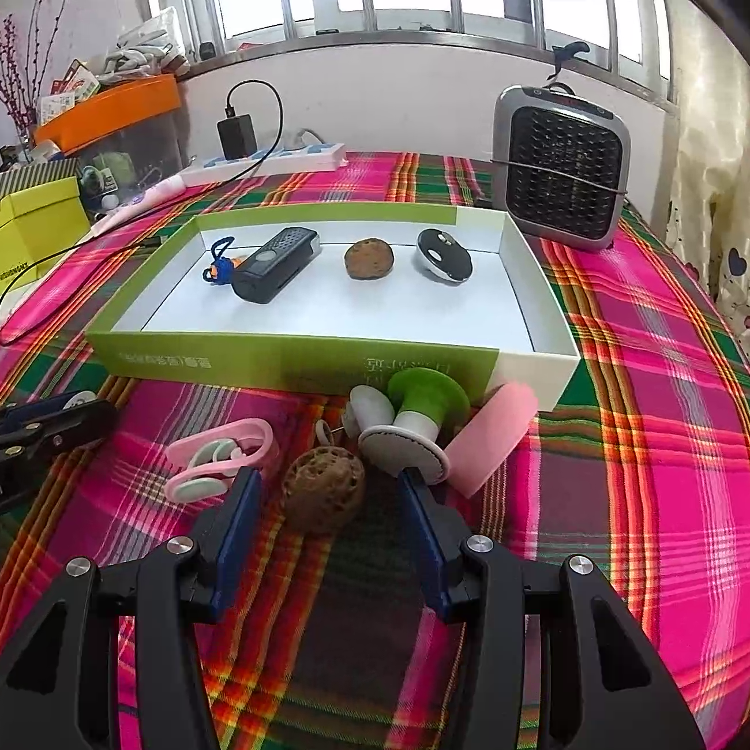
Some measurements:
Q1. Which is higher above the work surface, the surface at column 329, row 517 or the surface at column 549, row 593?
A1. surface at column 549, row 593

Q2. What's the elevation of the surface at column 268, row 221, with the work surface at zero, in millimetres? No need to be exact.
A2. 24

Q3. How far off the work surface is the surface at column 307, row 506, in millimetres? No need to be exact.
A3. 21

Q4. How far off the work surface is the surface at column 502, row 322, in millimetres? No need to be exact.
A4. 0

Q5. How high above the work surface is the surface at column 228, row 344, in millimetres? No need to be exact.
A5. 31

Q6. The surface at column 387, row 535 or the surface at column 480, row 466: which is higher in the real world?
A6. surface at column 480, row 466

